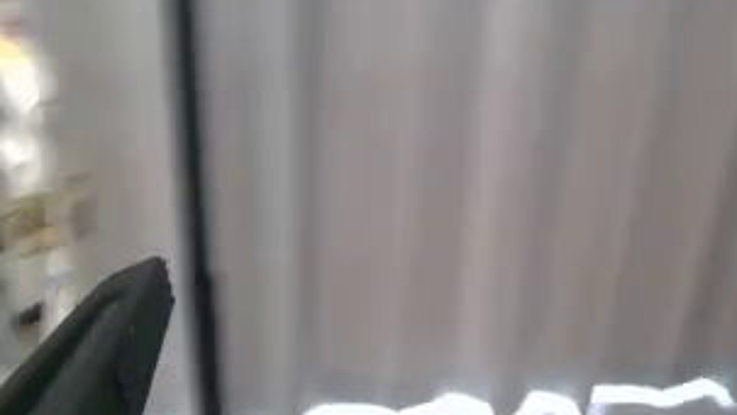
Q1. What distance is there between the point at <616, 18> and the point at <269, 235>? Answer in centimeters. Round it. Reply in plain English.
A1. A straight line from the point at <616, 18> to the point at <269, 235> would be 73 centimeters long.

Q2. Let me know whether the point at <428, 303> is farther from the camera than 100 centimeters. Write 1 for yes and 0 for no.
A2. 1

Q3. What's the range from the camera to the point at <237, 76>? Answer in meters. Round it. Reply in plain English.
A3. The point at <237, 76> has a depth from the camera of 1.32 meters.

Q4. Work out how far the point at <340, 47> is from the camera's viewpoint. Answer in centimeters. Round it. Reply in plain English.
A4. The point at <340, 47> lies at roughly 134 centimeters from the camera.

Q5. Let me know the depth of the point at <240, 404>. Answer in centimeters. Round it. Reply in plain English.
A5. Looking through the camera, the point at <240, 404> is about 156 centimeters away.

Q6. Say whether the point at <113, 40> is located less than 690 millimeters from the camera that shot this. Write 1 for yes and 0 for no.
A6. 0

